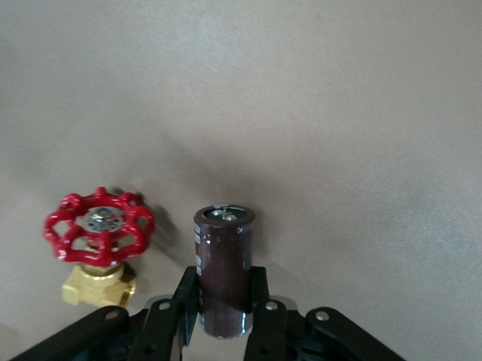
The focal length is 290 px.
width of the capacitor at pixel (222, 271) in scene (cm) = 2.8
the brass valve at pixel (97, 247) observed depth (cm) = 14.0
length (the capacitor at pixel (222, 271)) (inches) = 2.7
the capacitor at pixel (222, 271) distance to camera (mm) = 137
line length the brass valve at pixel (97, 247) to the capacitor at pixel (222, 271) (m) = 0.061
